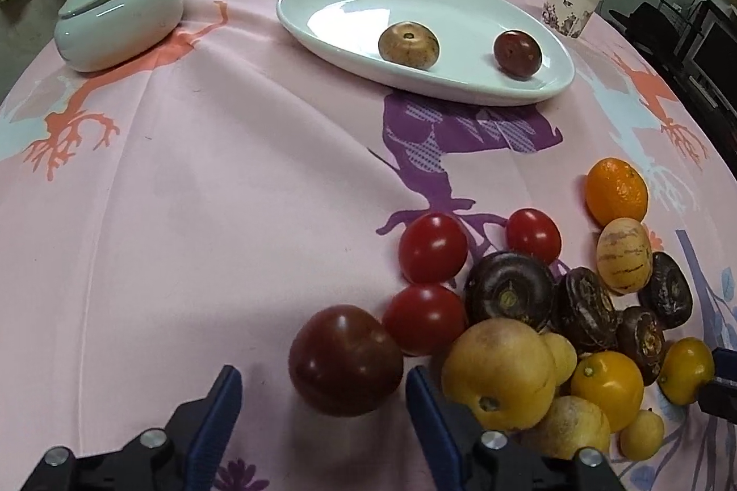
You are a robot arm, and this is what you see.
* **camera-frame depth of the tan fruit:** 184 mm
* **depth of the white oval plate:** 256 mm
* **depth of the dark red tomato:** 109 mm
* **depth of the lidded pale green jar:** 200 mm
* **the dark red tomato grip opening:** 38 mm
